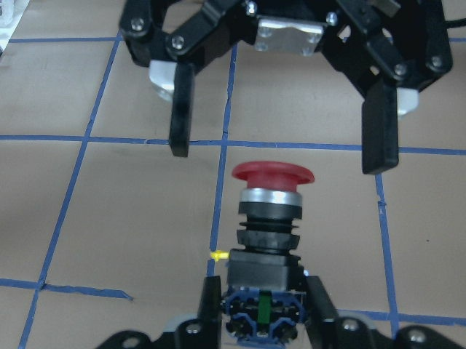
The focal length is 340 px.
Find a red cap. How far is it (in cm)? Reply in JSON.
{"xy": [267, 174], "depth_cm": 14.4}
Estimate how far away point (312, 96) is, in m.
0.59
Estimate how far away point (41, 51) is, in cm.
68.4
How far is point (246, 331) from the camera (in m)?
0.13
